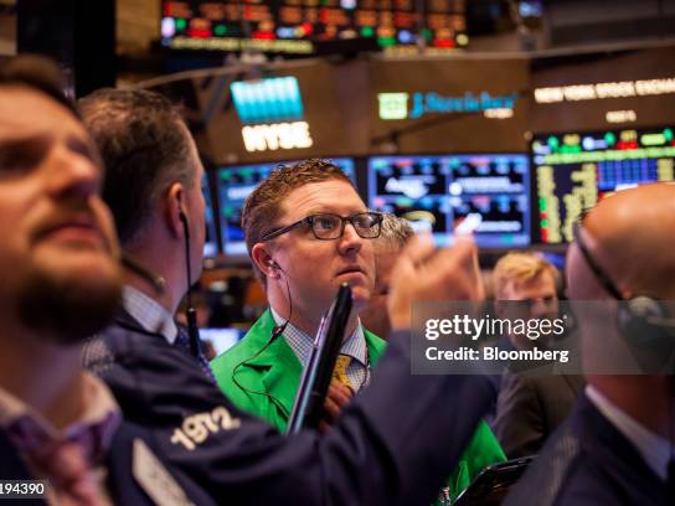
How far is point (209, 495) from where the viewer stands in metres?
1.27

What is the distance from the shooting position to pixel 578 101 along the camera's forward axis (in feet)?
18.7

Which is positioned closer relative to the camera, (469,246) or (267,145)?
(469,246)

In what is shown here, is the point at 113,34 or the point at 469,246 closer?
the point at 469,246

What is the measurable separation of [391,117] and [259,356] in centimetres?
378

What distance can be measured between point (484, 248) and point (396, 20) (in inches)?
104

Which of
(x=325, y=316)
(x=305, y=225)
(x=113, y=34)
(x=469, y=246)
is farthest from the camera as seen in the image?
(x=113, y=34)

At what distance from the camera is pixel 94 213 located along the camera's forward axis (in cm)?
112

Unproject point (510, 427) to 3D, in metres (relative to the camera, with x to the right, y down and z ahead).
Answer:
(0.61, 0.61, 3.20)

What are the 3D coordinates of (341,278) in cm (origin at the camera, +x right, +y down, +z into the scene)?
(1, 6, 218)

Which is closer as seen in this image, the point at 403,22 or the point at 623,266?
the point at 623,266

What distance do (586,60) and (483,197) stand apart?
3.52 ft

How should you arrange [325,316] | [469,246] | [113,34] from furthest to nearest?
[113,34], [325,316], [469,246]

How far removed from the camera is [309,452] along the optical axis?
1.30m

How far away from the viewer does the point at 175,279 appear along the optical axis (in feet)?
4.93

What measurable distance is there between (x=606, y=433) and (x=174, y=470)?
62 centimetres

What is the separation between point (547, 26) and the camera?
8.11 metres

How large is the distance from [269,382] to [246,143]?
13.2 ft

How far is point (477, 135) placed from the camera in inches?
226

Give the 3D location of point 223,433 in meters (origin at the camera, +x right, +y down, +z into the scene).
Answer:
(-0.16, 0.26, 1.30)

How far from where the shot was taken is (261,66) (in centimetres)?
590

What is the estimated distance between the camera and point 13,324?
1.05 m

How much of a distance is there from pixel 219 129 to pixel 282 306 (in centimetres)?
394
